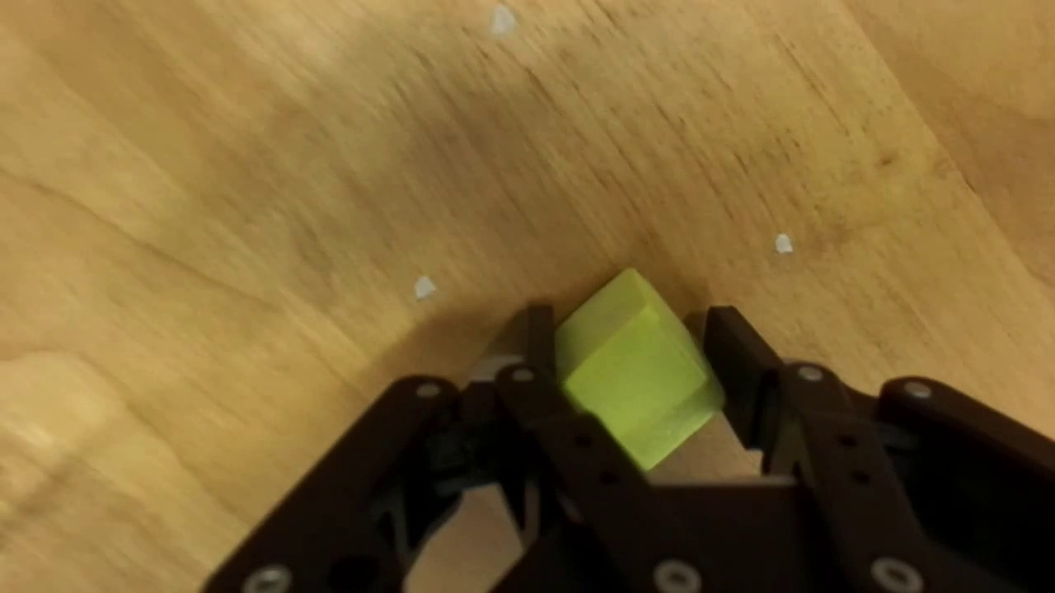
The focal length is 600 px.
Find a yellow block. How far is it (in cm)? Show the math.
Location: (642, 378)
Opposite edges: (580, 306), (690, 435)
Size in the image = sqrt((690 - 580)**2 + (435 - 306)**2) = 170 px
Real size ~ 4.3 cm
Distance = focal length * real size / size in the image = 600 * 4.3 / 170 = 15.2 cm
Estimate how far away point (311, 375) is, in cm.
17.0
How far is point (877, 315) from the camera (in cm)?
17.6
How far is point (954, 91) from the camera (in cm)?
16.2
